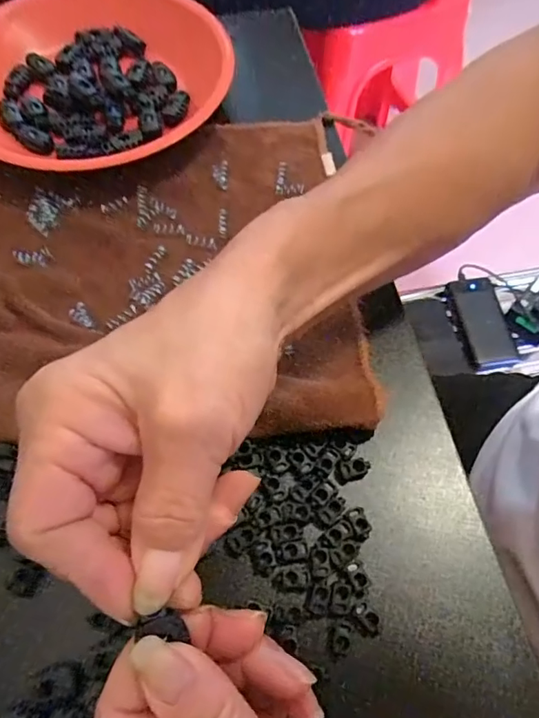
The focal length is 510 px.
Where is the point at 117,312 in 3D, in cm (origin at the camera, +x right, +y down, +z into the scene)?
(-8.8, -2.5, 29.6)

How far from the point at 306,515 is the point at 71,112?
0.313m

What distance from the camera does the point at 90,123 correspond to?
36.2 cm

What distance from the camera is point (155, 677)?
144 millimetres

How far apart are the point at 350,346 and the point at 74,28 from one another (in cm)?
33.3

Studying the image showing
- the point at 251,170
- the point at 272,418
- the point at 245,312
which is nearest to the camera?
the point at 245,312

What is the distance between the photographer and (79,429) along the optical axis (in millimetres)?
148

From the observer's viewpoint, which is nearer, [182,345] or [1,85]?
[182,345]

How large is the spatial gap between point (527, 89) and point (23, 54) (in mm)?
345

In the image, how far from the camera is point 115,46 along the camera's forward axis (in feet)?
1.329

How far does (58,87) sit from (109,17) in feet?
0.263

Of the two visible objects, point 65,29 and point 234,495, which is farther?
point 65,29

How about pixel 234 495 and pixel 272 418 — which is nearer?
pixel 234 495

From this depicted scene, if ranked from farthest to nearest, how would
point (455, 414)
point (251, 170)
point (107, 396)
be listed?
point (455, 414) → point (251, 170) → point (107, 396)

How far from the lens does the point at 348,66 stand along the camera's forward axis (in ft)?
3.240

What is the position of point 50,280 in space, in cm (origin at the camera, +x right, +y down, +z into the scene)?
(-13.2, -4.6, 31.2)

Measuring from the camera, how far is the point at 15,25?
0.397 meters

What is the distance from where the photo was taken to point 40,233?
32.9cm

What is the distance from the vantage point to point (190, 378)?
5.95 inches

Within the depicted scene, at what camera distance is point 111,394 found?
0.151 metres

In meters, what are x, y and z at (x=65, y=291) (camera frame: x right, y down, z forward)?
(-0.121, -0.039, 0.307)

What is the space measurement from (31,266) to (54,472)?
8.26 inches

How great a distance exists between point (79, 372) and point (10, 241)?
0.714 ft
